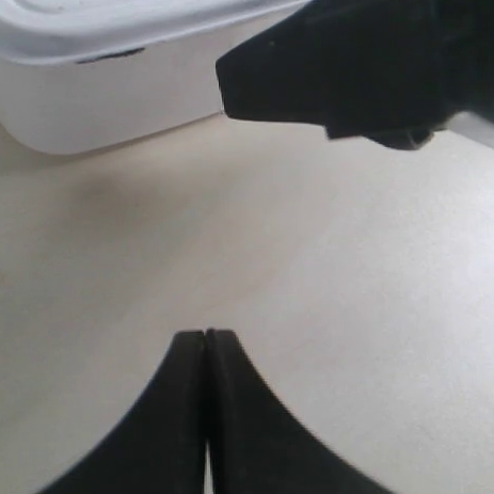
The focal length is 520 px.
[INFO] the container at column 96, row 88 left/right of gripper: left
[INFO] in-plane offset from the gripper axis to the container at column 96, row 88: 3.5 cm to the left, 5.5 cm up
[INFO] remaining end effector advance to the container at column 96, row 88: 7.2 cm
